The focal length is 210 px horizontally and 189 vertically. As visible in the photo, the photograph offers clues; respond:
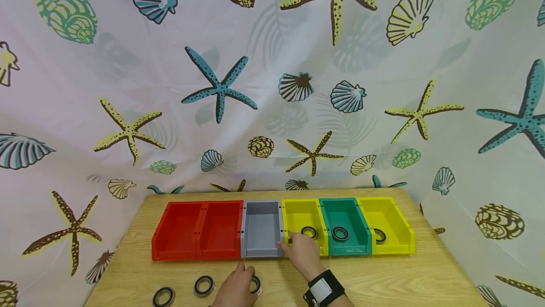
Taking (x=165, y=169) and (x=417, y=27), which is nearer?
(x=417, y=27)

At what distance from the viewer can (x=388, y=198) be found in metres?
0.701

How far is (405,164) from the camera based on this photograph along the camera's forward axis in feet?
2.484

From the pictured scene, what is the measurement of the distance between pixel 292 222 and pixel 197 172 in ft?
1.240

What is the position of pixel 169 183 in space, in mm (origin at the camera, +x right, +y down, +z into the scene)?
(-373, 125, 783)

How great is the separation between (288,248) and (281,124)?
1.212 feet

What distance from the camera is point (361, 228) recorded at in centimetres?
68.9

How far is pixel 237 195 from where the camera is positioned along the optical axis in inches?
30.96

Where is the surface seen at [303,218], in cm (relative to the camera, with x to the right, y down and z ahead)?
(10.9, 24.3, 72.0)

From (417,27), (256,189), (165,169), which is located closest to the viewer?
(417,27)

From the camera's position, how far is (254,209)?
0.726m

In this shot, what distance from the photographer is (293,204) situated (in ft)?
2.398

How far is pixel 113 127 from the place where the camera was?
538 mm

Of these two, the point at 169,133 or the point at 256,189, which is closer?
the point at 169,133

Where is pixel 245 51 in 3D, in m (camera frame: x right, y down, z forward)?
(-0.058, -0.255, 0.483)

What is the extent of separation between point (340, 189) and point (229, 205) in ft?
1.437

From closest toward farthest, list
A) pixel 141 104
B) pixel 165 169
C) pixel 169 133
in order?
pixel 141 104 → pixel 169 133 → pixel 165 169

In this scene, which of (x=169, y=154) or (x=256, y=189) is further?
(x=256, y=189)

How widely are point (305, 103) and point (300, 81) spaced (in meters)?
0.074

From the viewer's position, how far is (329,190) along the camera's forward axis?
831 millimetres

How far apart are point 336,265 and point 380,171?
0.404 m

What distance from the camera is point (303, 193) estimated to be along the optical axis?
0.820 metres

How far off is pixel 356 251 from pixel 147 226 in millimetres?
658
